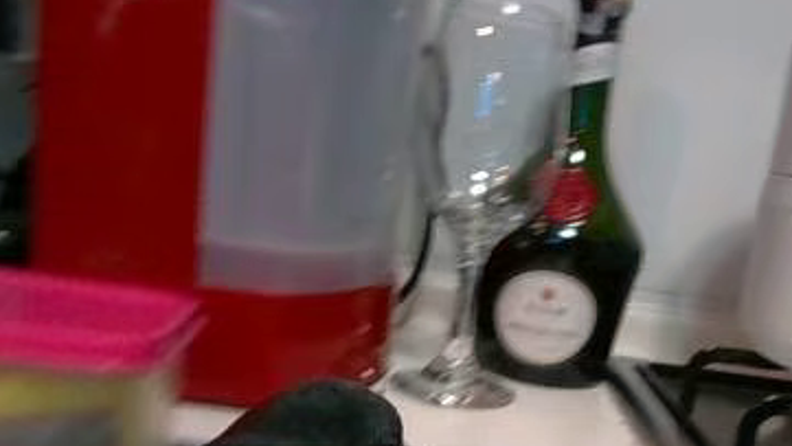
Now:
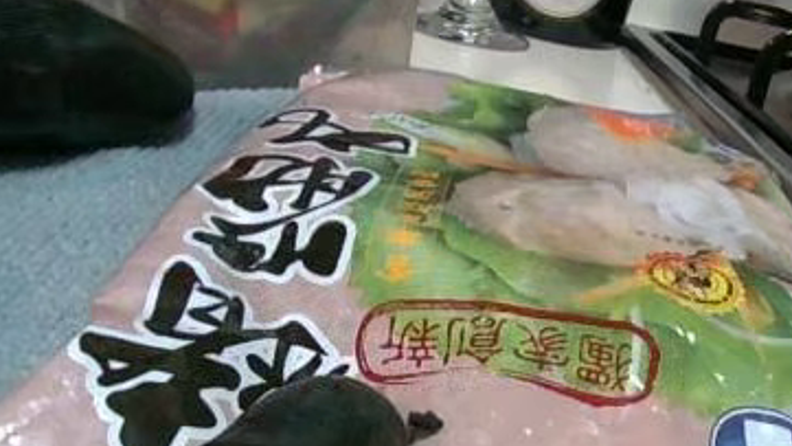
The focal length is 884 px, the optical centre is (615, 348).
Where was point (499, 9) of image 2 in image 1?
[486, 356]
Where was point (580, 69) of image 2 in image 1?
[565, 418]
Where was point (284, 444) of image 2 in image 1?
on the gripper
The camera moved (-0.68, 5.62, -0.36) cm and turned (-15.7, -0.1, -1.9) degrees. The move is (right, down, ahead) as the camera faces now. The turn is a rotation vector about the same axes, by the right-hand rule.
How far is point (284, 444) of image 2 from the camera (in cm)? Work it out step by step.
Match in image 1: it moves with the camera, so can't triangulate
Depth by eye ~ 7.7 cm
